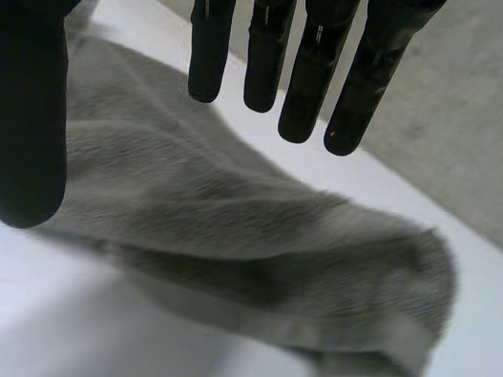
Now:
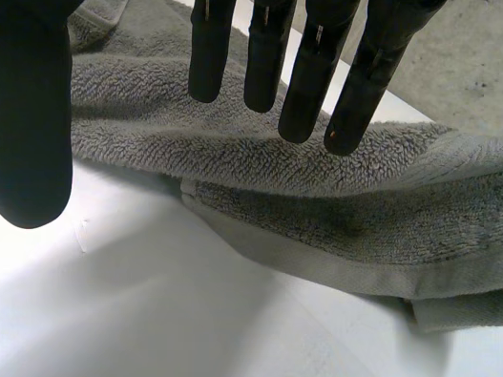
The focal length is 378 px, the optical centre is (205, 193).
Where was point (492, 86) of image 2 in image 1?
[424, 129]
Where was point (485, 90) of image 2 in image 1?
[418, 132]
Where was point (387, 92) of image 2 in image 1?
hidden
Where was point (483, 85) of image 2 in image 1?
[416, 128]
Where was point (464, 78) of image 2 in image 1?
[401, 121]
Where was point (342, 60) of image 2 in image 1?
hidden
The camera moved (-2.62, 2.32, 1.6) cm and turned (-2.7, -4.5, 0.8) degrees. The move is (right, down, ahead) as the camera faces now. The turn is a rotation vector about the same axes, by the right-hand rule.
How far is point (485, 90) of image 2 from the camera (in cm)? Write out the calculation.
Same point in image 1: (418, 132)
Lens distortion: small
Without the rotation = (418, 132) rotated by (2.7, 4.5, -0.8) degrees = (460, 107)
Parallax in x = 460 - 485 = -25 px
Pixels from centre = 460 - 205 = 255 px
Depth = (focal length × move right - pixels from centre × move ahead) / parallax = (378 × (-2.62) - 255 × 1.6) / (-25) = (-990.36 - 408) / (-25) = -1398.36 / (-25) = 55.9 cm
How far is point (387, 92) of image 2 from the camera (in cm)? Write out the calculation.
Same point in image 1: hidden, so can't triangulate
Estimated depth ≈ 62.4 cm
